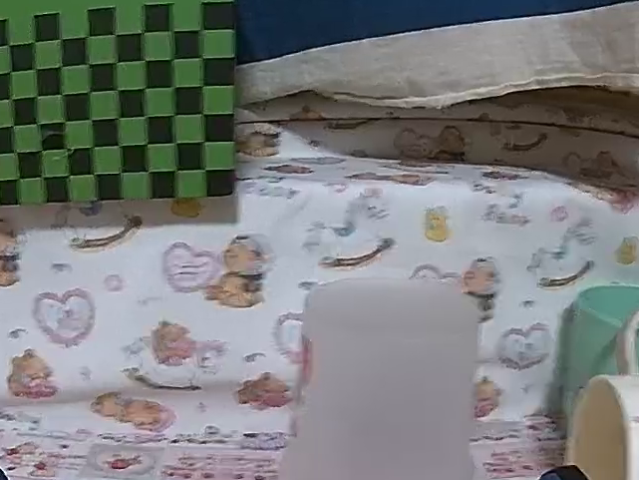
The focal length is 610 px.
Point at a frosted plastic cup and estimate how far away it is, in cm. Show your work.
Location: (378, 467)
Opposite edges: (295, 412), (474, 416)
Size in pixels = √((474 - 295)² + (416 - 412)²) = 179 px
Physical size ≈ 7.8 cm
Distance = focal length × physical size / size in pixels = 610 × 7.8 / 179 = 26.6 cm
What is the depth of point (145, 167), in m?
0.280
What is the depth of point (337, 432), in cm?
24.7
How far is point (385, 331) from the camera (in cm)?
23.7
